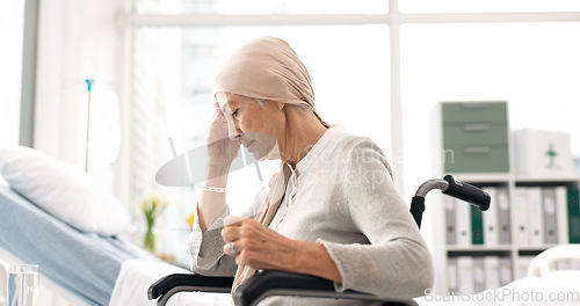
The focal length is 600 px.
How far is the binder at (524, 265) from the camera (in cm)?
353.3
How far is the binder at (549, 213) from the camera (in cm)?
357.8
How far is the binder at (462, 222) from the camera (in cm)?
358.0
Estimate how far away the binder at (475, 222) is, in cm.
358.4
